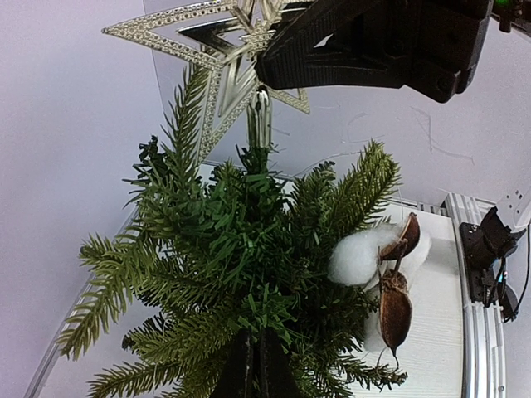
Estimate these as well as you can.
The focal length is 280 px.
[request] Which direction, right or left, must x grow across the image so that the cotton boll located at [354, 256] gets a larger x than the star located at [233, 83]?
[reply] Right
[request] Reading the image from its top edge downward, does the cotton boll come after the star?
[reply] Yes
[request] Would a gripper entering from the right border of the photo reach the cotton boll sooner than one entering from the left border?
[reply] Yes
